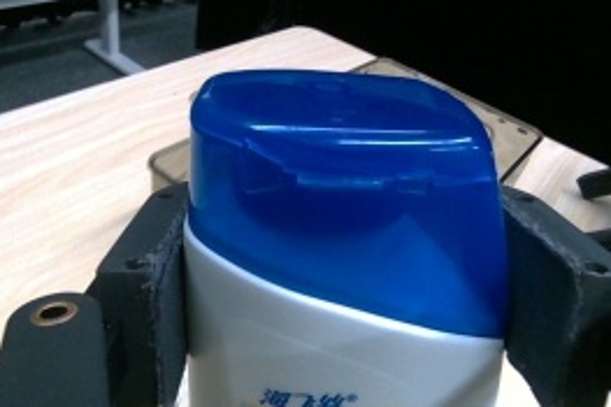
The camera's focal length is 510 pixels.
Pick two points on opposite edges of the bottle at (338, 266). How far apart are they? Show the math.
True size ≈ 5.0 cm
Opposite edges: (187, 266), (505, 266)
Apparent size = 505 − 187 = 318 px
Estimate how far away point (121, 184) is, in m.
0.374
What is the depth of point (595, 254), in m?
0.073
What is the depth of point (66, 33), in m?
1.938
